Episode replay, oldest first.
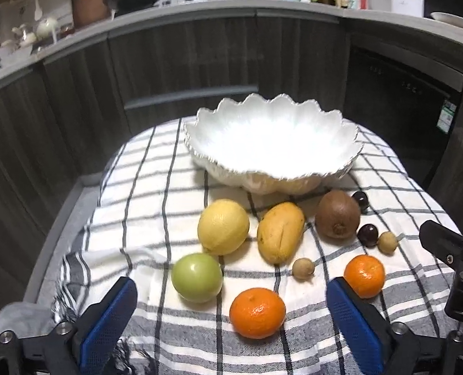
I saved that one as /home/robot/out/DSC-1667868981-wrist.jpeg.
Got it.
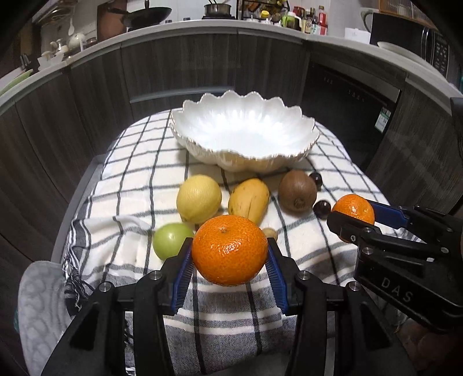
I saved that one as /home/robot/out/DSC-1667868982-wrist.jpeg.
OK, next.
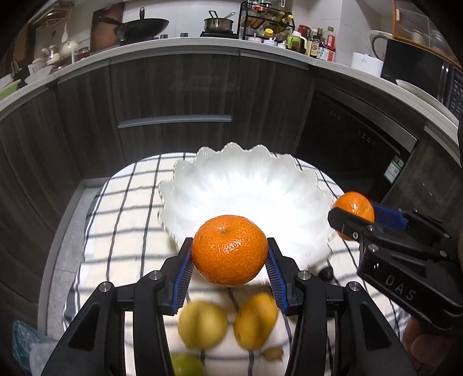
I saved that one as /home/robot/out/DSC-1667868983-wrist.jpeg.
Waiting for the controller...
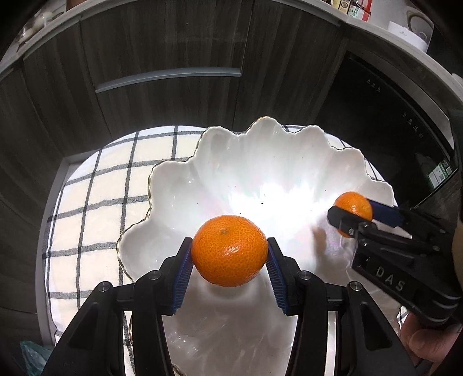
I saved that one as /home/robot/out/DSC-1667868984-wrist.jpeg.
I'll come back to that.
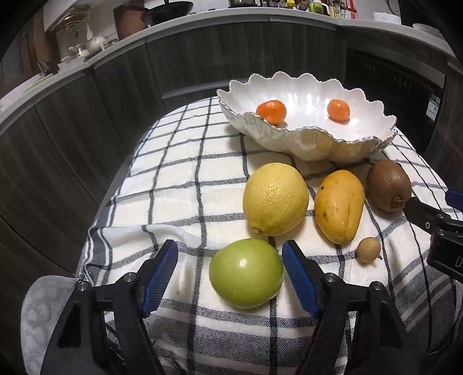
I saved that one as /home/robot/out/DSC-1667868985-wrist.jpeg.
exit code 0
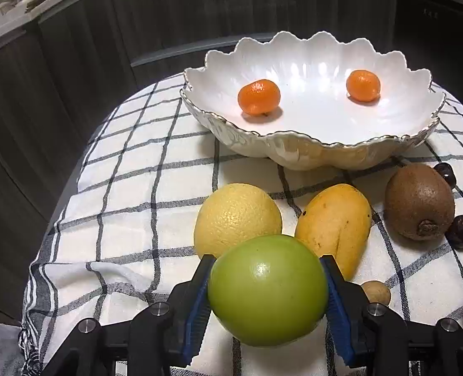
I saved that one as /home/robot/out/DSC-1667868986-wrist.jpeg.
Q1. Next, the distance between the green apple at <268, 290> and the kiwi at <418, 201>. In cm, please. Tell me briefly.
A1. About 13.0 centimeters.

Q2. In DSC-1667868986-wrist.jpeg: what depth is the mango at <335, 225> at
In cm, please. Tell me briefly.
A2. That's 14.9 centimeters.

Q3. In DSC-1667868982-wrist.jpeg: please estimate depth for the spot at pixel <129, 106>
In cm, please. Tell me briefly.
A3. Maybe 80.2 centimeters.

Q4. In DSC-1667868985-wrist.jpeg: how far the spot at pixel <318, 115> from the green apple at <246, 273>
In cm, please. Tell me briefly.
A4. Approximately 32.1 centimeters.

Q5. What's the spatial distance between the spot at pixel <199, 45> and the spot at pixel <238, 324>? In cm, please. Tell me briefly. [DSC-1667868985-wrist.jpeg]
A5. That's roughly 94.9 centimeters.

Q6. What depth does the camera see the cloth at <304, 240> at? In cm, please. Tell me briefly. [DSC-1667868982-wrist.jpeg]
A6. Somewhere near 21.7 centimeters.

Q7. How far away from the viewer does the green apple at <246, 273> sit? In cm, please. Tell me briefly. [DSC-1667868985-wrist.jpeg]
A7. It's roughly 9.1 centimeters from the lens.

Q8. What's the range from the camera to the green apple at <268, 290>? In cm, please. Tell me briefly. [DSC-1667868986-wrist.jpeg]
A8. It's 8.0 centimeters away.

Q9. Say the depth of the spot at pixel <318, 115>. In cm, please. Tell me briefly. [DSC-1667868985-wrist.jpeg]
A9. About 28.6 centimeters from the camera.

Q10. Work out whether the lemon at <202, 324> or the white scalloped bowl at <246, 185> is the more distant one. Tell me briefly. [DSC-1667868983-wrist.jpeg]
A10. The white scalloped bowl, by depth.

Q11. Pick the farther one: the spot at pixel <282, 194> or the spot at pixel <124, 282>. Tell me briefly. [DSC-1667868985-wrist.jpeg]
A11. It's the spot at pixel <282, 194>.

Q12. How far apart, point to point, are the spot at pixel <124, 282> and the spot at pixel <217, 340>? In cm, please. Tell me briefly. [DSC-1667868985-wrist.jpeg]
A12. Approximately 8.1 centimeters.

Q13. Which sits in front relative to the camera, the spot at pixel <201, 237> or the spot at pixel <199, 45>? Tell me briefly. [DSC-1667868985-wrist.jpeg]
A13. Looks like the spot at pixel <201, 237>.

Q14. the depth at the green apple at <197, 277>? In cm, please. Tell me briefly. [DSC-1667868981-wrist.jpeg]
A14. It's roughly 19.5 centimeters from the lens.

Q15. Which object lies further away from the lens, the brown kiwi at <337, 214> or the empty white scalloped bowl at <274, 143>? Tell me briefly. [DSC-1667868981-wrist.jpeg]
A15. I think the empty white scalloped bowl.

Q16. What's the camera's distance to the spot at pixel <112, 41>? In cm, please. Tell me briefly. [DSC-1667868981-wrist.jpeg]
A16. 75.1 centimeters from the camera.

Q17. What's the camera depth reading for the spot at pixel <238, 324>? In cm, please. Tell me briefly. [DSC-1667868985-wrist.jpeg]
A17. About 10.5 centimeters from the camera.

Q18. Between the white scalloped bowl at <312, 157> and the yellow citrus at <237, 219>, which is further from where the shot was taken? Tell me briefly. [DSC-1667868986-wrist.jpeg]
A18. Probably the white scalloped bowl.

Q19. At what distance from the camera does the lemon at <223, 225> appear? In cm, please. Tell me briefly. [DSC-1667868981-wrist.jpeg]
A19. Roughly 23.9 centimeters.

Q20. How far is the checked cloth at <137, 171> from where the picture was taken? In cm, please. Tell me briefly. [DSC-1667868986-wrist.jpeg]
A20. Close to 27.0 centimeters.

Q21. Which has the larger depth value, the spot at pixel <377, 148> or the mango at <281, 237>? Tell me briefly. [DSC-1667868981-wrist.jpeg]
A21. The spot at pixel <377, 148> is further away.

